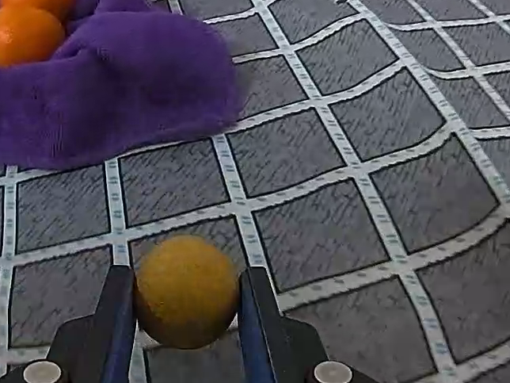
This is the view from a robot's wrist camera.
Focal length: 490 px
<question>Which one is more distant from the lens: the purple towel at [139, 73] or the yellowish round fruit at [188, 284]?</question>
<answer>The purple towel</answer>
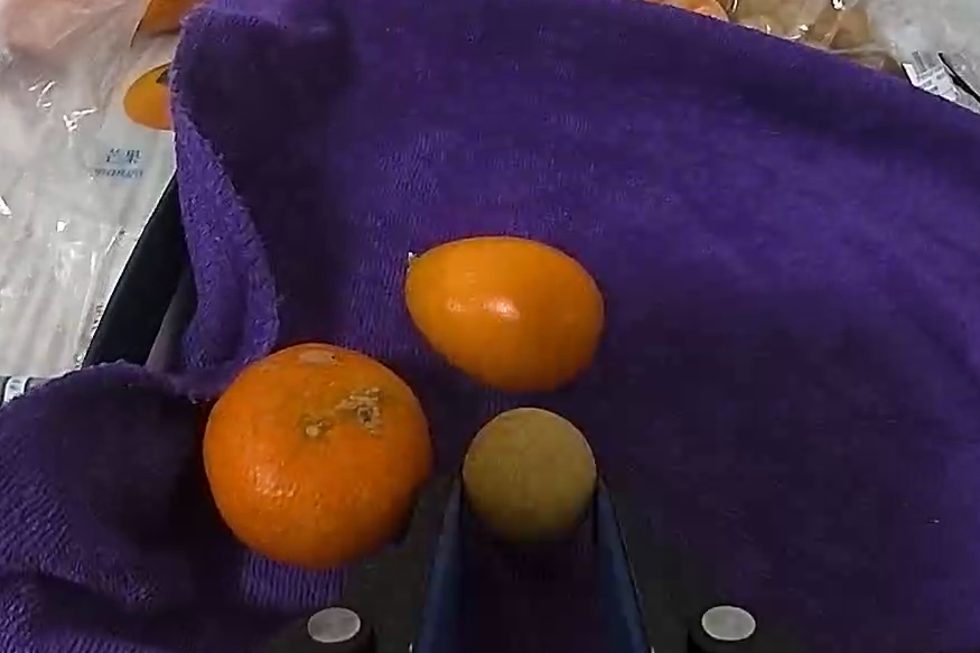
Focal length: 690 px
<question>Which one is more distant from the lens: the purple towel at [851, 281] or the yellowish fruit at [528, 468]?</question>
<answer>The purple towel</answer>
